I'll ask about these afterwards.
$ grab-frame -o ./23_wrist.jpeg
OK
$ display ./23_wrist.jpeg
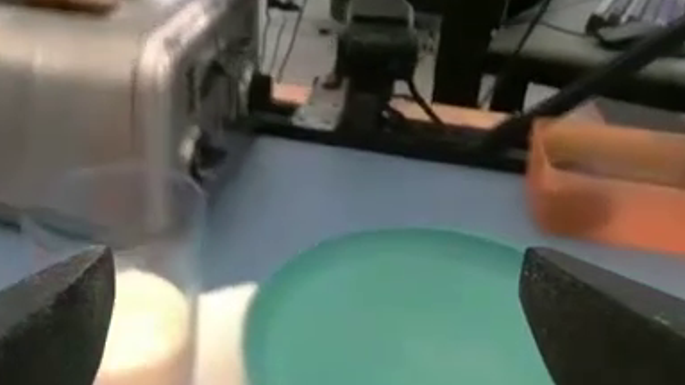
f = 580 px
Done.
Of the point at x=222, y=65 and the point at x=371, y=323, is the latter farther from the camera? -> nope
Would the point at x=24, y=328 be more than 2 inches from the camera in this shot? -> yep
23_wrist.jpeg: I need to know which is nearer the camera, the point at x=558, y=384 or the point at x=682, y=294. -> The point at x=558, y=384, I think.
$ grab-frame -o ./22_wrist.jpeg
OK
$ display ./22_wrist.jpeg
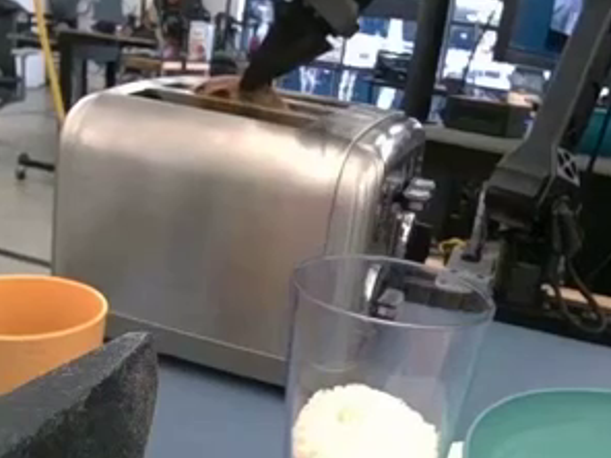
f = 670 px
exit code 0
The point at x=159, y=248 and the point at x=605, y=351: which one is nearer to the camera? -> Going with the point at x=159, y=248.
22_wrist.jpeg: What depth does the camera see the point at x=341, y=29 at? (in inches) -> Roughly 18 inches.
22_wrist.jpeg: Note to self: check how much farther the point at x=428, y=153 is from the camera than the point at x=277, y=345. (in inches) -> Roughly 25 inches.
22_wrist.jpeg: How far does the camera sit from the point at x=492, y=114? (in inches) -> The camera is 41 inches from the point at x=492, y=114.
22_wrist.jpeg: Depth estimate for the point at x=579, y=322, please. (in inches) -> Looks like 27 inches.
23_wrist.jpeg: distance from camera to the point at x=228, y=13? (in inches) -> Roughly 20 inches.
